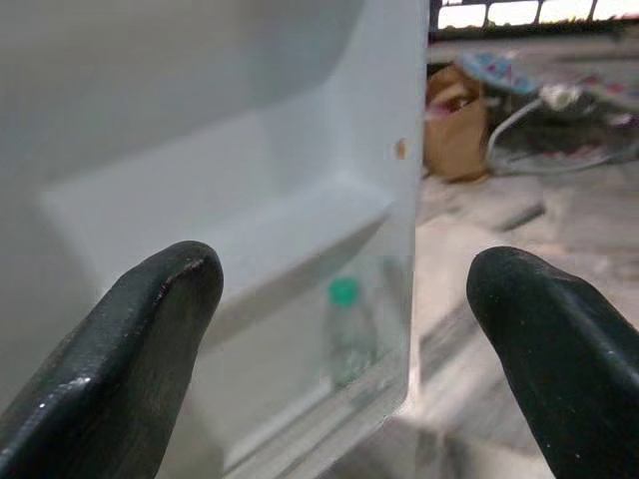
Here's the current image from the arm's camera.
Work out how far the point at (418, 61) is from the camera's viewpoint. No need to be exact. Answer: Maybe 29 cm.
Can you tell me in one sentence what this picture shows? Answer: Two dark gripper fingers are in front of a white, open compartment with a clear, green-capped bottle on its lower shelf, and bags sit on the floor in the background.
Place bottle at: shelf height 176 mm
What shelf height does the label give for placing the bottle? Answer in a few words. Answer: 176 mm
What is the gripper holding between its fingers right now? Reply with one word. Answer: Nothing
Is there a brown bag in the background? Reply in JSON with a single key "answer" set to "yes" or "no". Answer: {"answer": "yes"}
